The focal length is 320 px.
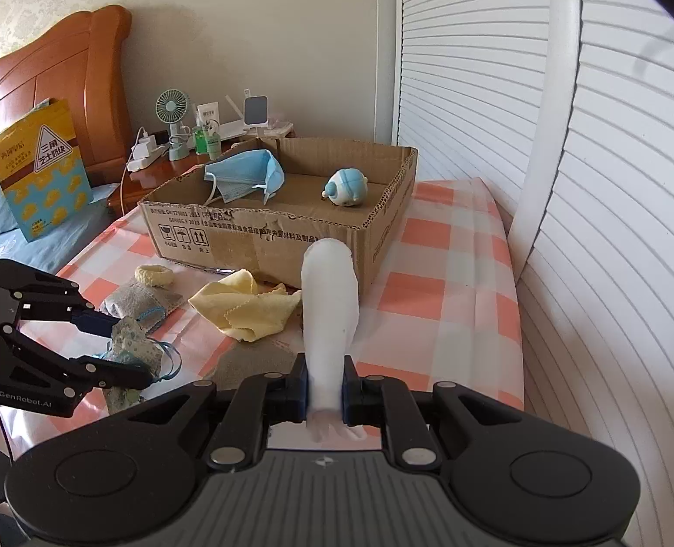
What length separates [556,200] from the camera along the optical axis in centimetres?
29.2

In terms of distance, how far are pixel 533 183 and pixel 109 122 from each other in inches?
40.57

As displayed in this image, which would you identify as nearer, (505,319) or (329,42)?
(505,319)

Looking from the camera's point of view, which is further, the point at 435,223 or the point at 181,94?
the point at 181,94

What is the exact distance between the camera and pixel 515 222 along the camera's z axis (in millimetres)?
373

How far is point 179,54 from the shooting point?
0.792 m

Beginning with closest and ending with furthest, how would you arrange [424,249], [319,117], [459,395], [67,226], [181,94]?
1. [459,395]
2. [424,249]
3. [67,226]
4. [181,94]
5. [319,117]

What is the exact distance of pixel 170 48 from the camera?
0.770 metres

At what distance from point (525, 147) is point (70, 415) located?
0.551 meters

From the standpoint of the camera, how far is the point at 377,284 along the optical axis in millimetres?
307

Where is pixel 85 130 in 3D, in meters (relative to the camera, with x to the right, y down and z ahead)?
(-0.764, -0.452, 0.700)

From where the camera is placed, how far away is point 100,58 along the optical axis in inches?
24.07

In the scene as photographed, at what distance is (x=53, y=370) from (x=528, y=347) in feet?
1.551

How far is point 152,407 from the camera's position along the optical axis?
0.068 meters

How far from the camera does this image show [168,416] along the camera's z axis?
6.9 cm

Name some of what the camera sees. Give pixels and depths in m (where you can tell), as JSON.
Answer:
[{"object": "fan", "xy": [172, 107], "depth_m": 0.748}, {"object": "folded white cloth", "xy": [331, 302]}]

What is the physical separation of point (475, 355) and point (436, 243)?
157 mm

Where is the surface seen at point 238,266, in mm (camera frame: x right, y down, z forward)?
(-94, -7, 304)
